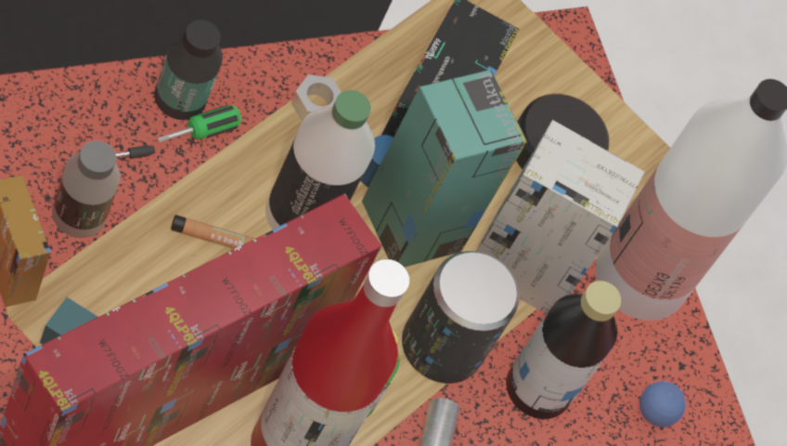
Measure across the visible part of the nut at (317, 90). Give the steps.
Physical size ≈ 4.3 cm
Edge pixels: (293, 106), (334, 81)
Size in the image = √((334 - 293)² + (106 - 81)²) = 48 px
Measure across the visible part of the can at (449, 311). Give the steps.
Physical size ≈ 7.2 cm
Edge pixels: (422, 295), (496, 339)
Size in the image = √((496 - 422)² + (339 - 295)²) = 86 px
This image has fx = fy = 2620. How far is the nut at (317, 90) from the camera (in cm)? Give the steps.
Distance from the camera = focal length × physical size / size in the image = 2620 × 4.3 / 48 = 234.7 cm
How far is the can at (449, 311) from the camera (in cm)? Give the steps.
Distance from the camera = focal length × physical size / size in the image = 2620 × 7.2 / 86 = 219.3 cm
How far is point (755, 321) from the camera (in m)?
3.131
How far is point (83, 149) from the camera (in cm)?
213.9
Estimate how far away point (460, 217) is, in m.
2.231
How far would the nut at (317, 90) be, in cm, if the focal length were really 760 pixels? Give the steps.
Distance from the camera = focal length × physical size / size in the image = 760 × 4.3 / 48 = 68.1 cm
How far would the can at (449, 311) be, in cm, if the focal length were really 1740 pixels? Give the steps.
Distance from the camera = focal length × physical size / size in the image = 1740 × 7.2 / 86 = 145.7 cm
